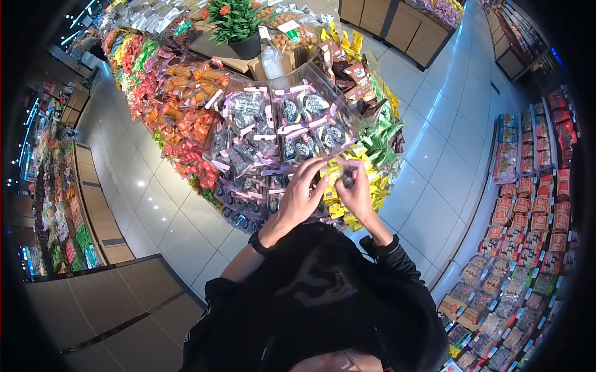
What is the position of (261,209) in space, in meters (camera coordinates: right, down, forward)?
(-0.140, 0.097, 0.758)

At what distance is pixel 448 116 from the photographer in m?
1.678

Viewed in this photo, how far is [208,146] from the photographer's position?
522 mm

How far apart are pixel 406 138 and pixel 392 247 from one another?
183.61 inches

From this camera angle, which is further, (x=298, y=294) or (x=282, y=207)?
(x=282, y=207)

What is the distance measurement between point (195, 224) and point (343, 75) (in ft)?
6.355

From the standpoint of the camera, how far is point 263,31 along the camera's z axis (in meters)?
0.383

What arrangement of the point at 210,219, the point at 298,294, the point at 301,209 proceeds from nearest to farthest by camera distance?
the point at 298,294
the point at 301,209
the point at 210,219

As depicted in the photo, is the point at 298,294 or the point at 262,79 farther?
the point at 262,79

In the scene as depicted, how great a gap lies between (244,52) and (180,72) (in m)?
0.284

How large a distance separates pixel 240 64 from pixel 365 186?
474 millimetres

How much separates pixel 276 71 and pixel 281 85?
0.064 m

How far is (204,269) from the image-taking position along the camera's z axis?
5.545 ft

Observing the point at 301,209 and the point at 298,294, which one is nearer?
the point at 298,294

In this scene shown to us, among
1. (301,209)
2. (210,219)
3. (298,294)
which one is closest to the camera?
(298,294)

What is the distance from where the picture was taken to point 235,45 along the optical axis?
14.39 inches

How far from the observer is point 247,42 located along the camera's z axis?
0.358 metres

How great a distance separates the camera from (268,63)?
0.407 meters

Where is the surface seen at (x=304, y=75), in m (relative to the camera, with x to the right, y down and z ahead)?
(0.026, -0.326, 0.492)

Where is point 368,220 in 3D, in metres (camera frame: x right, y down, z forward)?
(0.167, 0.081, 0.409)

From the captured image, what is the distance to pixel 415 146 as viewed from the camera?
4335mm

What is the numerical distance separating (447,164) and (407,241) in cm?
117.5

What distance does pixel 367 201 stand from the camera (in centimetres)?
41.0
